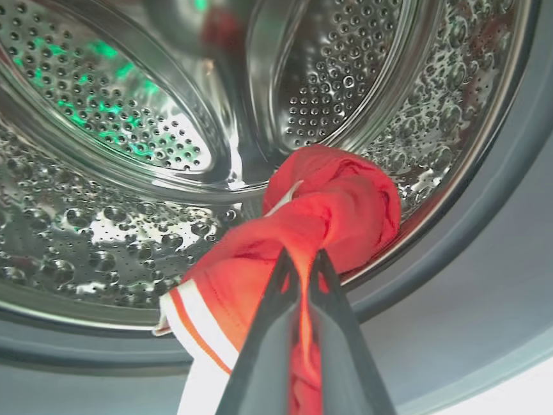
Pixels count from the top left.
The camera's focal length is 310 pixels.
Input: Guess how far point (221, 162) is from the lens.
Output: Around 42.6cm.
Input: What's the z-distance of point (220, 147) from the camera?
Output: Around 41.9cm.
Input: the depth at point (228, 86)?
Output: Around 38.2cm.
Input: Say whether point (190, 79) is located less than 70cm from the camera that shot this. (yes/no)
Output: Yes.
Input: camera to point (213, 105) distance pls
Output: Around 39.4cm.
